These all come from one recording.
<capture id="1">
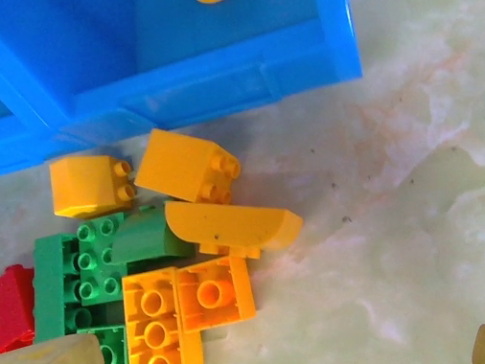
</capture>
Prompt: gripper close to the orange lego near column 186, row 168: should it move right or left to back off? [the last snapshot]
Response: right

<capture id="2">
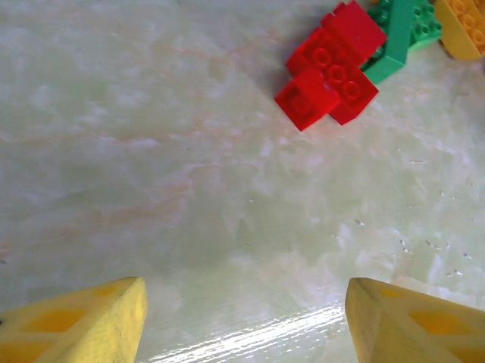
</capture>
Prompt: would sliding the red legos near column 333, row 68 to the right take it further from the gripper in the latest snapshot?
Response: Yes

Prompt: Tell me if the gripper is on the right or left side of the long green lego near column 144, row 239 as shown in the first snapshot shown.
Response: right

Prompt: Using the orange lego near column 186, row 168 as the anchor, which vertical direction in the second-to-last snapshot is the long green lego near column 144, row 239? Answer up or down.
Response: down

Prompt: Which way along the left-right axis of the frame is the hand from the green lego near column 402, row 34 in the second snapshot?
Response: left

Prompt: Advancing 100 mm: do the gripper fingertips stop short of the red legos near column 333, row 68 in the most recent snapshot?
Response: Yes

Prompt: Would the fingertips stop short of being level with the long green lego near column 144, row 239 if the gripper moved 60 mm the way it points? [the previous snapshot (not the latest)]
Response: Yes

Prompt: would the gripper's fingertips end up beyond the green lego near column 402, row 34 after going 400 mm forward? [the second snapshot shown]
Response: Yes

